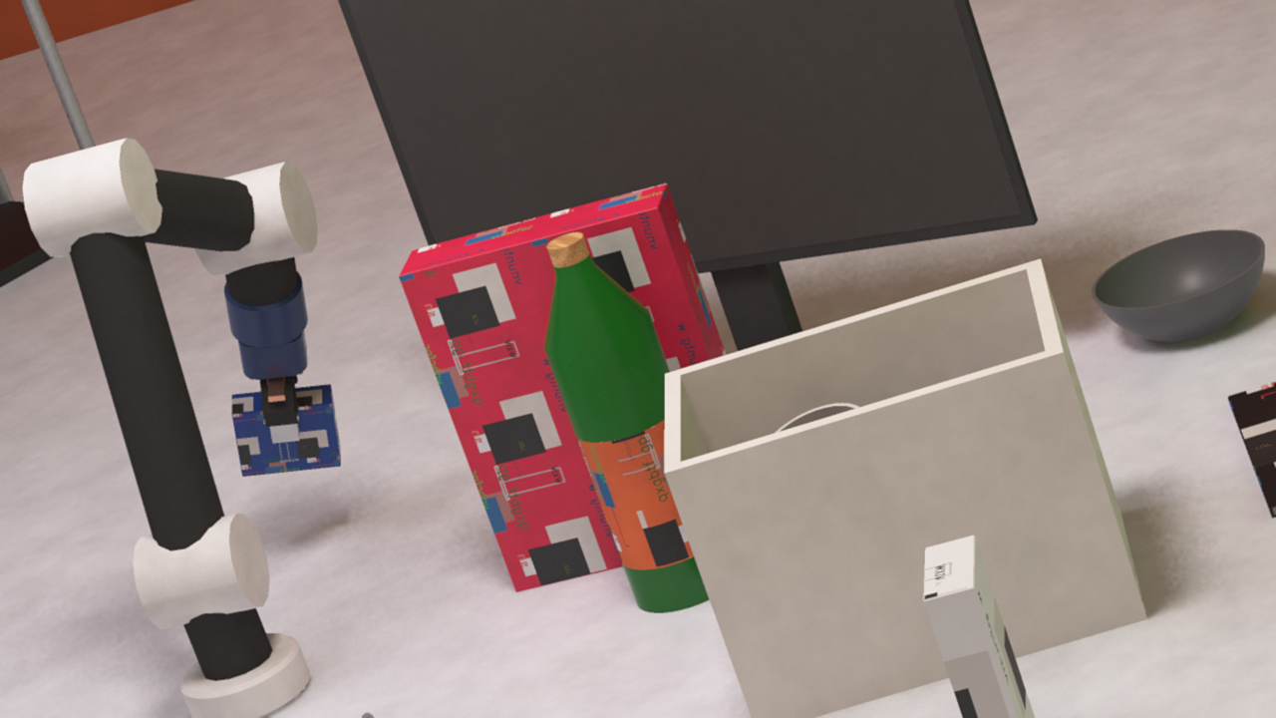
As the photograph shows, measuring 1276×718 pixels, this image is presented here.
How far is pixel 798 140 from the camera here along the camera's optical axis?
3.639 meters

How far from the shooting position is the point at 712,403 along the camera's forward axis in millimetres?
3278

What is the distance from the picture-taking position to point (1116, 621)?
3.135m

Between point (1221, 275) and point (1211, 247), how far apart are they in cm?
2.7

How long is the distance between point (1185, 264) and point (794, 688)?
2.315 ft

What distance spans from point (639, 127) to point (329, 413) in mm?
370

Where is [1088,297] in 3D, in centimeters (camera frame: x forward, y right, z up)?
(376.1, 39.5, 5.4)

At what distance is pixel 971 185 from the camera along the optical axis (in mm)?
3590

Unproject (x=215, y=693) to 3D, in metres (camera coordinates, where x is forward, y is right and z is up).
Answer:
(3.490, -0.344, -0.273)

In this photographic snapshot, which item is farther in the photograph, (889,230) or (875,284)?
(875,284)

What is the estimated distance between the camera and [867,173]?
142.75 inches

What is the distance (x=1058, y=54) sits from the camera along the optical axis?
4.415 meters

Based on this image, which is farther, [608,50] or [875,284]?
[875,284]

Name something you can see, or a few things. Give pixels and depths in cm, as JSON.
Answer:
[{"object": "bowl", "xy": [1182, 284], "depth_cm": 367.0}, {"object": "bottle", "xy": [620, 423], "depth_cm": 336.8}]

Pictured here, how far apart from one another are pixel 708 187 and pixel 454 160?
24.6 cm

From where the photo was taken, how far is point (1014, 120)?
4.268 meters

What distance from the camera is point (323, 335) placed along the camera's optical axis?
435.2cm
